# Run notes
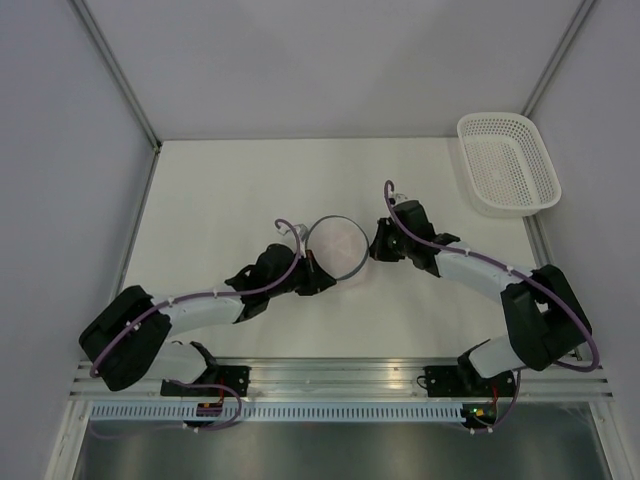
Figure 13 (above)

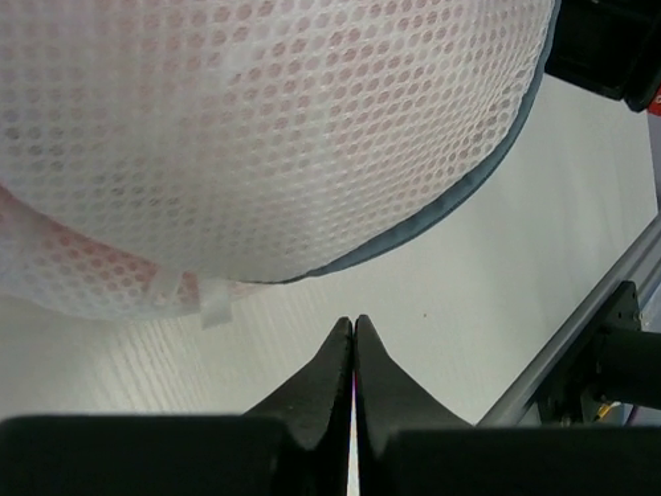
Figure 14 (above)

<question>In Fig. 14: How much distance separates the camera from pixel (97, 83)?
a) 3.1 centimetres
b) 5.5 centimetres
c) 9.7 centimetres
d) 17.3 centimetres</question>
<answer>c)</answer>
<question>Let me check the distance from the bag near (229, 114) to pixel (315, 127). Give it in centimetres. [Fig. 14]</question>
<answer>2.0 centimetres</answer>
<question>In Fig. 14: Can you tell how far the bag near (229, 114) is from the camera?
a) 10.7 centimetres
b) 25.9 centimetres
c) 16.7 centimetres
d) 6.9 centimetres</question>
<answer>a)</answer>
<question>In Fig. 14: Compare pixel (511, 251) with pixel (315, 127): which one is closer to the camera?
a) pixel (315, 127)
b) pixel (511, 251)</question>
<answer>a)</answer>
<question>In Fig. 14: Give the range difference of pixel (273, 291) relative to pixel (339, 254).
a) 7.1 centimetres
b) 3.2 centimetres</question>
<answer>a)</answer>
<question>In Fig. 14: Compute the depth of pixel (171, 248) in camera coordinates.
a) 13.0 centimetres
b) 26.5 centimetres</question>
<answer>a)</answer>
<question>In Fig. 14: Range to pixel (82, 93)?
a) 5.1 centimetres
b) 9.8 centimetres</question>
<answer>b)</answer>
